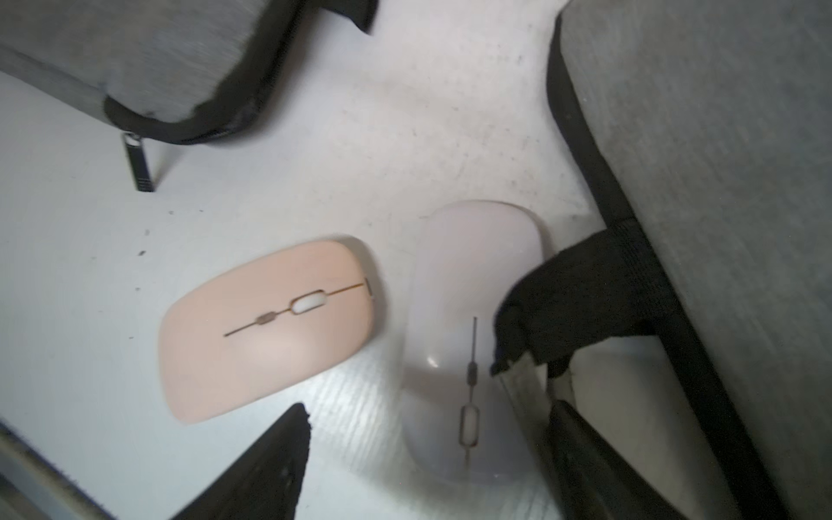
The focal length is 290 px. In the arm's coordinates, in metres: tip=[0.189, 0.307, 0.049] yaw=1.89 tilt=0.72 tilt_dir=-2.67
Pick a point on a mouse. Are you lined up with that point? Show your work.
Mouse: pixel (278, 318)
Going straight down, the gripper lands at: (430, 395)
Offset right in the picture ≈ -0.071 m
Offset up in the picture ≈ 0.033 m
Picture right, in the arm's axes = (cos(yaw), sin(yaw)) = (cos(1.89), sin(1.89)) = (-0.314, 0.949)
Picture up, in the arm's axes = (-sin(yaw), cos(yaw)) = (-0.949, -0.314)
Move = offset right · picture right + offset up · picture up = -0.071 · (-0.314, 0.949) + 0.033 · (-0.949, -0.314) = (-0.009, -0.078) m
Goal = tip + move = (0.189, 0.307) + (-0.009, -0.078) = (0.180, 0.229) m
Distance to move = √((-0.009)² + (-0.078)²) = 0.079 m
Lined up (within 0.02 m)? 0.079 ≥ 0.02, so no
